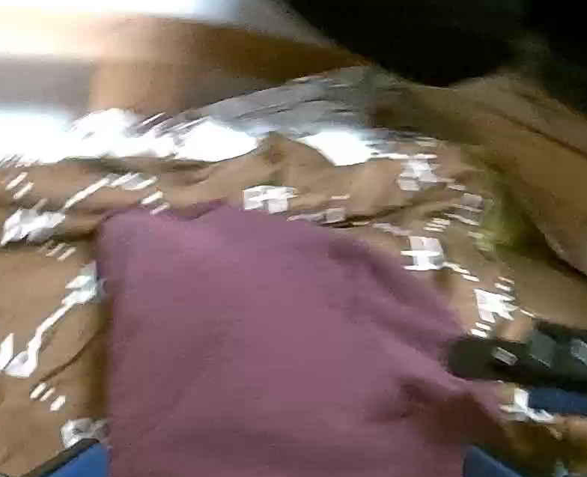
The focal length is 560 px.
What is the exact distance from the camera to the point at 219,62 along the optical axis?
1.855 ft

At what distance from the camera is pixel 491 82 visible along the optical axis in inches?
23.03

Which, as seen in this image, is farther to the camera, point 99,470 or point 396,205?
point 396,205

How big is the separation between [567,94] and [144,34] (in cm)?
40.3

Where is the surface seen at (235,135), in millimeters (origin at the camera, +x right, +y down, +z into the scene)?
(-52, -94, 496)

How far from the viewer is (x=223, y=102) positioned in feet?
1.74

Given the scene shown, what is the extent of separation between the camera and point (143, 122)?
51.9 centimetres

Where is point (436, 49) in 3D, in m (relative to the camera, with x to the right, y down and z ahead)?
(0.108, -0.146, 0.398)

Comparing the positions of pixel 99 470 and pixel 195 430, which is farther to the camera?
pixel 195 430

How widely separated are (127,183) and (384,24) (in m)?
0.21

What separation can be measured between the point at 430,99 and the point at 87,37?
15.21 inches

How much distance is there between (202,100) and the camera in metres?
0.58

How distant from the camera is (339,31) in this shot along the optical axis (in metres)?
0.40

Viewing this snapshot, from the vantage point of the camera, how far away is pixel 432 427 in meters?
0.25

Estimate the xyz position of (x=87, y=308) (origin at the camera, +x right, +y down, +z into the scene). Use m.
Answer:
(-0.121, 0.039, 0.310)

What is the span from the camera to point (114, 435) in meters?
0.23

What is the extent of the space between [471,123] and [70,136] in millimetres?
416

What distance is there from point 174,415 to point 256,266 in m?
0.11

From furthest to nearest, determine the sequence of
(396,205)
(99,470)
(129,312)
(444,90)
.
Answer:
(444,90) > (396,205) > (129,312) > (99,470)

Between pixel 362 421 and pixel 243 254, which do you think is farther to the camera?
pixel 243 254

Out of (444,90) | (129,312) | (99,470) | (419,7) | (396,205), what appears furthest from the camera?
(444,90)

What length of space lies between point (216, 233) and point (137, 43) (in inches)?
10.98

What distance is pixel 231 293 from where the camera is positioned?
0.29 metres
